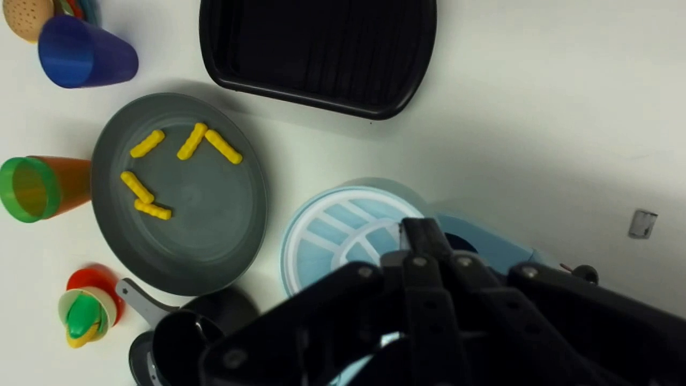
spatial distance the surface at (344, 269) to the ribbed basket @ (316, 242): 17 cm
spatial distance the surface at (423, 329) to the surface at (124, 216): 54 cm
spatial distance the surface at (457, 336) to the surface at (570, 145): 37 cm
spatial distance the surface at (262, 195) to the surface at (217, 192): 7 cm
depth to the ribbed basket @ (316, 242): 29 cm
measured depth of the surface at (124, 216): 53 cm
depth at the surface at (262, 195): 47 cm
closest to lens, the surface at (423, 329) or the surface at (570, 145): The surface at (423, 329)
